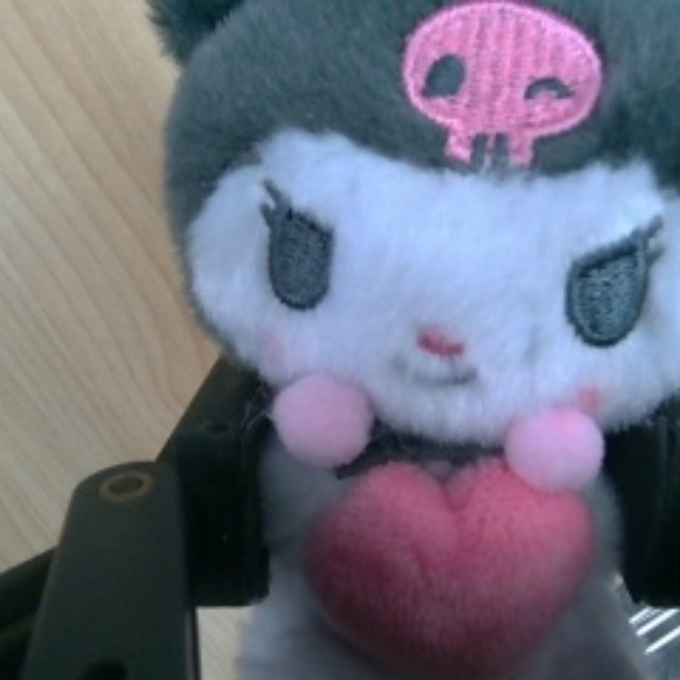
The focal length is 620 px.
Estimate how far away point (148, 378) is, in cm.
25.3
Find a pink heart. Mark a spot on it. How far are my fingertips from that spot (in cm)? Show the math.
Where the fingertips would meet: pixel (421, 375), depth ≈ 11.2 cm
Pink heart: pixel (446, 565), depth ≈ 6.8 cm
Forward = object depth - fingertip depth = 6.8 - 11.2 = -4.4 cm
Right of the fingertips ≈ -0.1 cm
Down from the fingertips ≈ 1.8 cm
Total distance = sqrt(forward^2 + right^2 + down^2) = sqrt((-4.4)^2 + (-0.1)^2 + 1.8^2) = 4.8 cm
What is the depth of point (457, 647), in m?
0.07
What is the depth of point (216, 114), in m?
0.07
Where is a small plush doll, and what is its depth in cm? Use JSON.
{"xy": [485, 179], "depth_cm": 6.2}
